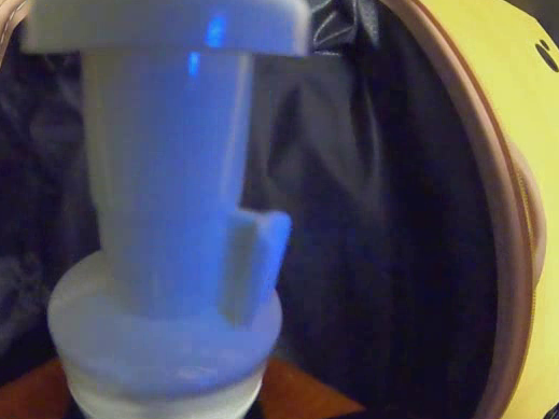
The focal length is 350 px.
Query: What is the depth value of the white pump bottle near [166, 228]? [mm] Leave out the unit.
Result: 55
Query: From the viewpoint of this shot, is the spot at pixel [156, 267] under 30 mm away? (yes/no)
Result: no
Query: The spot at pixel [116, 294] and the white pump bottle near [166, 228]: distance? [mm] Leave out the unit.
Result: 26
